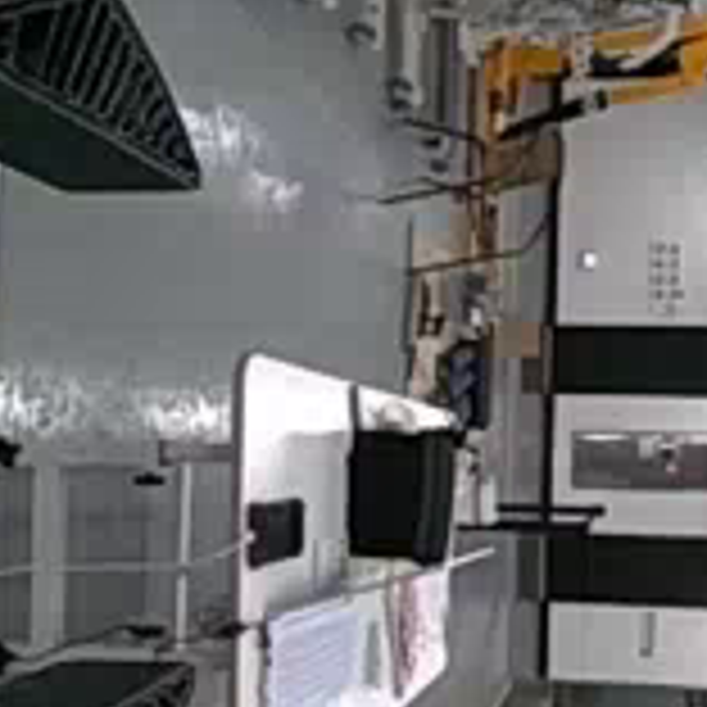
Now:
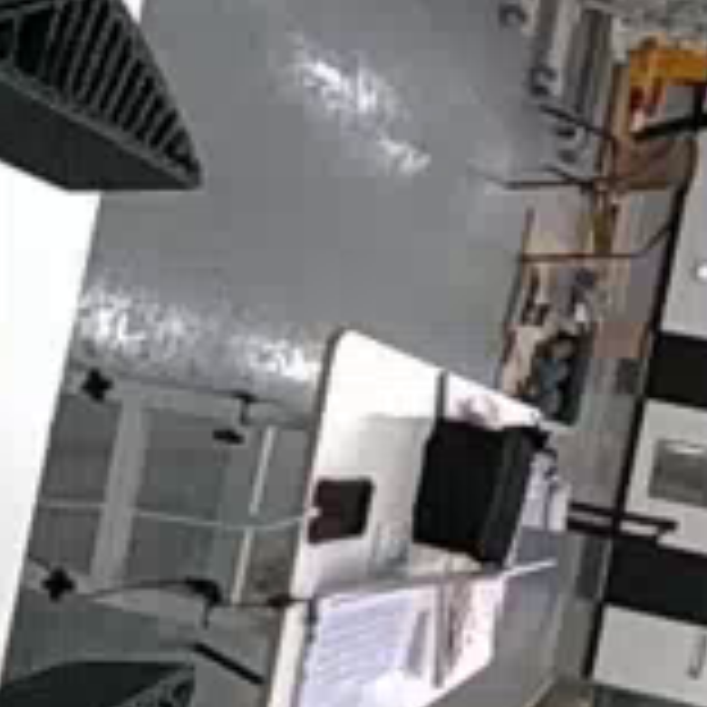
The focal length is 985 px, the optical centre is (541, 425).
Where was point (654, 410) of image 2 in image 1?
[564, 402]
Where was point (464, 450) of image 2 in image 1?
[386, 456]
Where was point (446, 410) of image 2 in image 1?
[362, 420]
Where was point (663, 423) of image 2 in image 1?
[575, 414]
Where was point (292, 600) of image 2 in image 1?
[242, 627]
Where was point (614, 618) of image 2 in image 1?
[559, 613]
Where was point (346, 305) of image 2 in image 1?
[242, 343]
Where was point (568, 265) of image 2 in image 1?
[456, 272]
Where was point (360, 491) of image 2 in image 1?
[291, 512]
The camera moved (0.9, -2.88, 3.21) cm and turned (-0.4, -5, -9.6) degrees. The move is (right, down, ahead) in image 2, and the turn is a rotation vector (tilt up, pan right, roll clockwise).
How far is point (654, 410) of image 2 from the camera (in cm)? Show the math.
Match in image 1: (564, 402)
Lens distortion: small
With the camera's turn undone = (564, 402) rotated by (0.4, 5, 9.6) degrees = (654, 406)
Parallax in y = 406 - 410 = -4 px, too small to triangulate
Depth by eye ≈ 920.4 cm
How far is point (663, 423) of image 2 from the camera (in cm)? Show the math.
Match in image 1: (575, 414)
Lens distortion: small
With the camera's turn undone = (575, 414) rotated by (0.4, 5, 9.6) degrees = (663, 420)
Parallax in y = 420 - 423 = -3 px, too small to triangulate
Depth by eye ≈ 919.9 cm
